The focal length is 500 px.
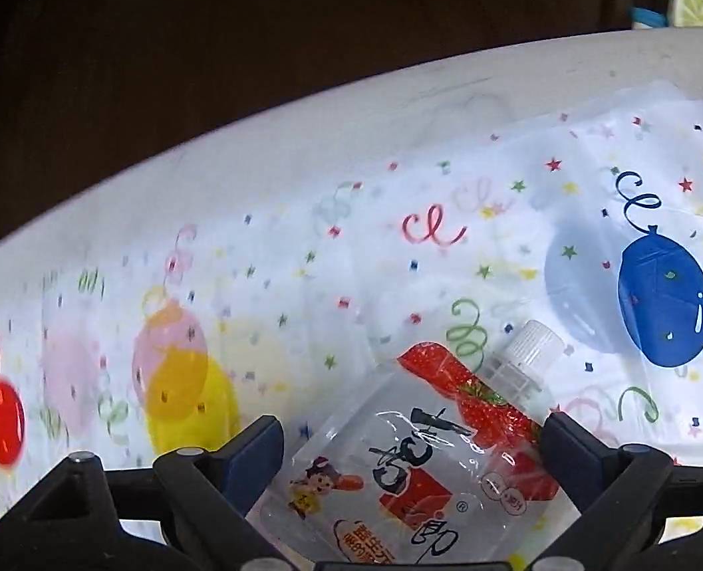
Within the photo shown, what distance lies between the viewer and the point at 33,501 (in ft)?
0.222

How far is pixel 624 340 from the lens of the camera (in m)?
0.162

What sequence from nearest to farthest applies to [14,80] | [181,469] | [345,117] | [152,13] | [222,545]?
[222,545]
[181,469]
[345,117]
[152,13]
[14,80]

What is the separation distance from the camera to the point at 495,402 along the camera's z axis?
143mm

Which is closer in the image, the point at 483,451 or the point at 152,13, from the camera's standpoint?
the point at 483,451

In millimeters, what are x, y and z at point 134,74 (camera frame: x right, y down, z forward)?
(-684, -648, 1340)

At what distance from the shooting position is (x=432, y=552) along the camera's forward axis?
0.413ft

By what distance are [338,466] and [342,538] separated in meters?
0.022

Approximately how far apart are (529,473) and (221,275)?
0.144m

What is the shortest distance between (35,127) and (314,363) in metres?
1.745

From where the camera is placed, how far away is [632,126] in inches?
7.14

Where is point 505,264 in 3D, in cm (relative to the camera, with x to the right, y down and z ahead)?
(5.8, -0.8, 18.1)

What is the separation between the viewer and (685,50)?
0.193m

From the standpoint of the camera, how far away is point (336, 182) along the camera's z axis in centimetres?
20.9

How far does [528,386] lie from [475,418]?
1.08 inches

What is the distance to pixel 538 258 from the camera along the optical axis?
17.9cm

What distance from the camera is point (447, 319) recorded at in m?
0.180

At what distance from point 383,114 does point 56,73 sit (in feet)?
6.049

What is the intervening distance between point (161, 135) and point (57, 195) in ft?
1.255

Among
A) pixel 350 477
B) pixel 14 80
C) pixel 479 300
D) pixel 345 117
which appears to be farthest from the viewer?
pixel 14 80

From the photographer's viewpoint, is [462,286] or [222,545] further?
[462,286]

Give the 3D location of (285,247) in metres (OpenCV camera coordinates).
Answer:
(-0.027, -0.016, 0.205)

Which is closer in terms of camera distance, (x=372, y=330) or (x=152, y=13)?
(x=372, y=330)
